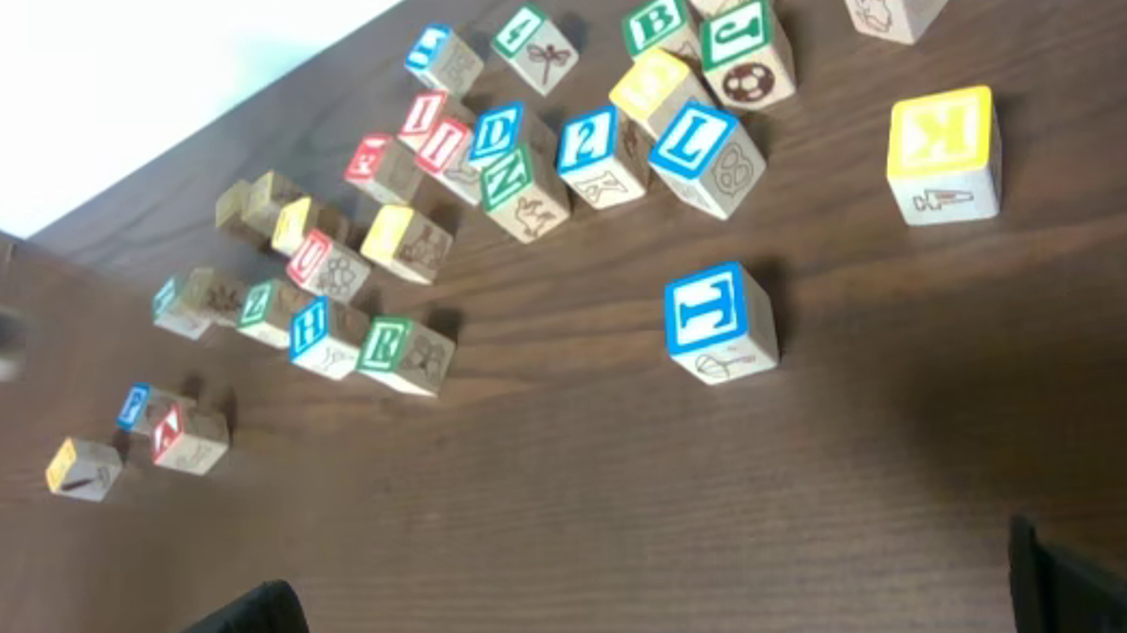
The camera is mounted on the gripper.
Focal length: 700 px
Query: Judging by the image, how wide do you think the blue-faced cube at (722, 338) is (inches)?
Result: 1.5
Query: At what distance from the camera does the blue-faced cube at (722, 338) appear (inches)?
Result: 9.3
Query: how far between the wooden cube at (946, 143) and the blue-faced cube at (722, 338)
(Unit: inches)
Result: 3.6
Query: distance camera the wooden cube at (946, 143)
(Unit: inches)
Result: 8.6
